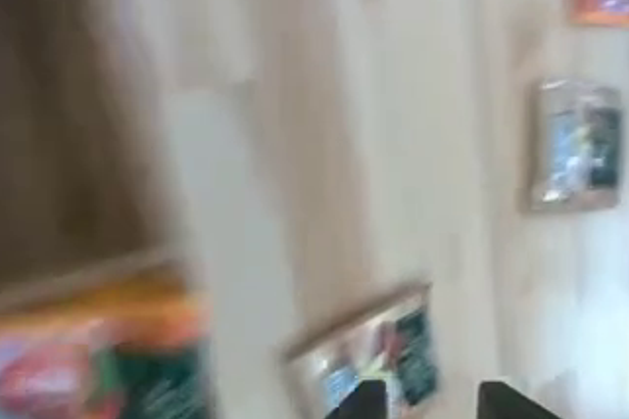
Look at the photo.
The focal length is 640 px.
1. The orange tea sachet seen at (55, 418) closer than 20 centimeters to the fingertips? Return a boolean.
true
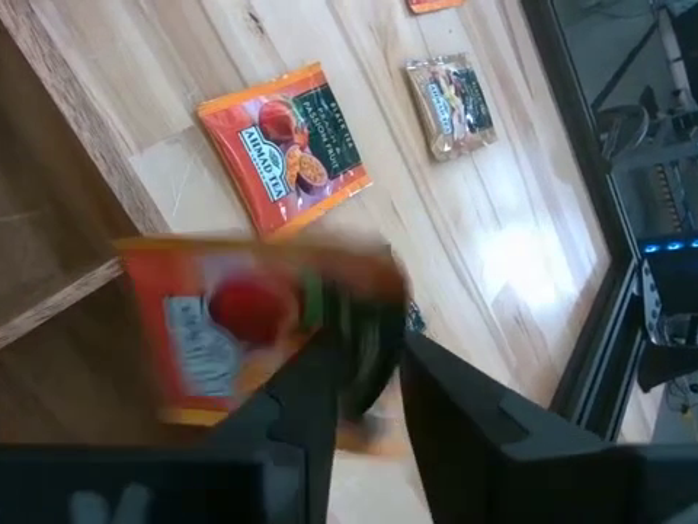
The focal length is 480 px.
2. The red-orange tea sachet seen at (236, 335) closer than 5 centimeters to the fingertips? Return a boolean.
true
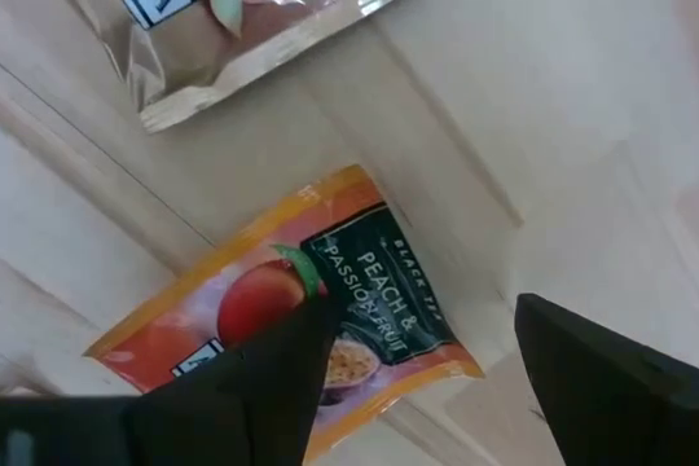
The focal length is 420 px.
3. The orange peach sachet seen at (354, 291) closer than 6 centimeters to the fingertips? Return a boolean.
true
